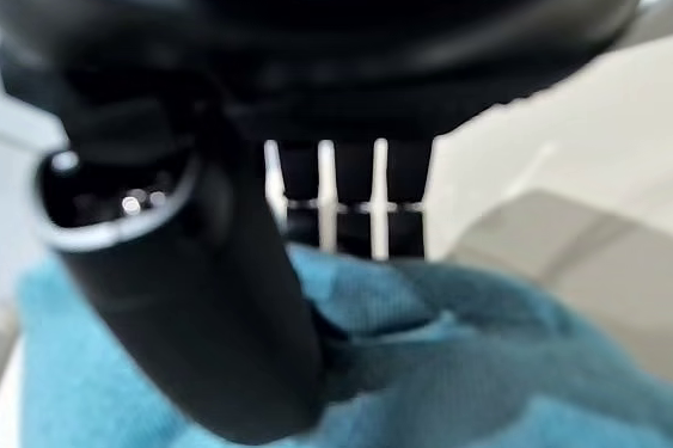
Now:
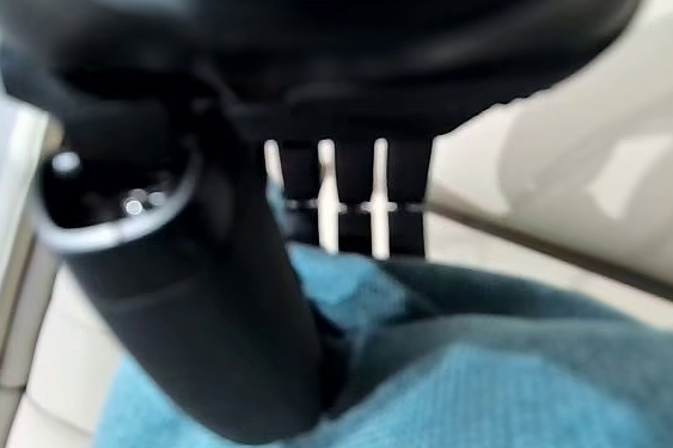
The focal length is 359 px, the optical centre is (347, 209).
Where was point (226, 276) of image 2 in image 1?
on the gripper
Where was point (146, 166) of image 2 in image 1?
on the gripper
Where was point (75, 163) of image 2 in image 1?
on the gripper
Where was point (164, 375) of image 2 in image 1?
on the gripper
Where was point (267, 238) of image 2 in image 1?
on the gripper
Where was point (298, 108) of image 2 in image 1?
on the gripper
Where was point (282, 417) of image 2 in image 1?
on the gripper
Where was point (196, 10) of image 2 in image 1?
on the gripper
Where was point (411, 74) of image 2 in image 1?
on the gripper
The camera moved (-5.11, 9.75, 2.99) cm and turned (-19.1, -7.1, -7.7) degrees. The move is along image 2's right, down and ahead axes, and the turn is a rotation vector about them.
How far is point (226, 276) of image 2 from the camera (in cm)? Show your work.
Match in image 1: it moves with the camera, so can't triangulate
Depth ≈ 6.5 cm
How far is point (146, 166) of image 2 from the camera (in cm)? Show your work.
Match in image 1: it moves with the camera, so can't triangulate
Depth ≈ 6.2 cm
